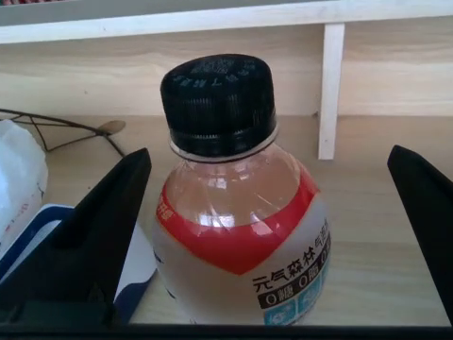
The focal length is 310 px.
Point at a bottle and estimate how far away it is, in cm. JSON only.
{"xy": [241, 230], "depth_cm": 8.0}
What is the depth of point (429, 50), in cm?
37.1
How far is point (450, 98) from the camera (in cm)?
40.5
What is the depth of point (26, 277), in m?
0.066
